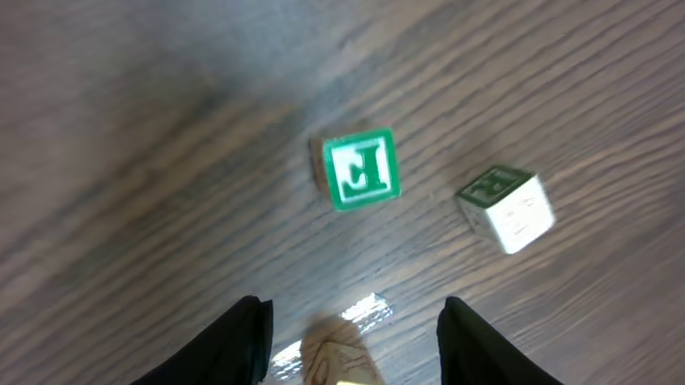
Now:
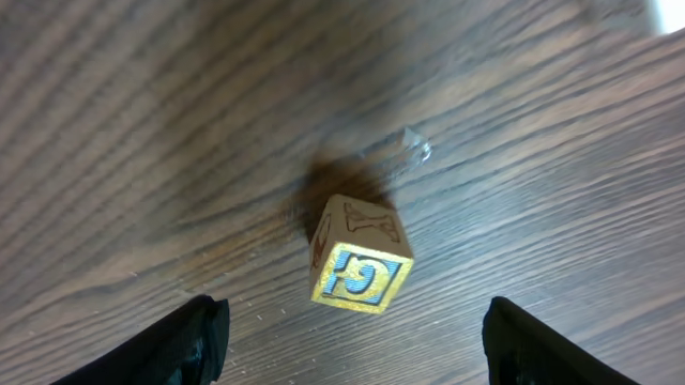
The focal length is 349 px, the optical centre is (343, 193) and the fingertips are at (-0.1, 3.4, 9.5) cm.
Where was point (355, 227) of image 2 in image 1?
[347, 367]
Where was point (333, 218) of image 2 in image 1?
[330, 362]
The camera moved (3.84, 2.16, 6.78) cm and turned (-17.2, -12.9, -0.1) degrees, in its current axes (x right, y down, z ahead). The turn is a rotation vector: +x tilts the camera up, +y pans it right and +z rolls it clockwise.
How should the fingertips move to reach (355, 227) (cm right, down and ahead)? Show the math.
Match in image 1: (347, 367)
Lens distortion: small
Without the rotation = (347, 367) rotated by (17.2, 12.9, 0.1) degrees = (423, 253)
Parallax in x = 423 − 355 = 68 px
Pixels from centre = 423 − 343 = 80 px
Depth = (focal length × move right − pixels from centre × move ahead) / parallax = (349 × 3.84 − 80 × 6.78) / 68 = (1340.16 − 542.4) / 68 = 797.76 / 68 = 11.7 cm
Right of the camera = (x − centre x) × depth / focal length = (355 − 343) × 11.7 / 349 = 0.4 cm
Down from the camera = (y − centre y) × depth / focal length = (227 − 193) × 11.7 / 349 = 1.1 cm
From the fingertips = (right, down, depth) − fingertips = (0.4, 1.1, 11.7) − (-0.1, 3.4, 9.5) = (0.5, -2.3, 2.2) cm
Would closing now pinch that exact spot? no
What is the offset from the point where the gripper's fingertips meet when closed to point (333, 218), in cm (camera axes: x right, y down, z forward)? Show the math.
Match in image 1: (330, 362)
Lens distortion: small
Without the rotation = (330, 362) rotated by (17.2, 12.9, 0.1) degrees = (407, 247)
Parallax in x = 407 − 333 = 74 px
Pixels from centre = 407 − 343 = 64 px
Depth = (focal length × move right − pixels from centre × move ahead) / parallax = (349 × 3.84 − 64 × 6.78) / 74 = (1340.16 − 433.92) / 74 = 906.24 / 74 = 12.2 cm
Right of the camera = (x − centre x) × depth / focal length = (333 − 343) × 12.2 / 349 = -0.3 cm
Down from the camera = (y − centre y) × depth / focal length = (218 − 193) × 12.2 / 349 = 0.9 cm
From the fingertips = (right, down, depth) − fingertips = (-0.3, 0.9, 12.2) − (-0.1, 3.4, 9.5) = (-0.2, -2.5, 2.7) cm
Would closing now pinch that exact spot? no
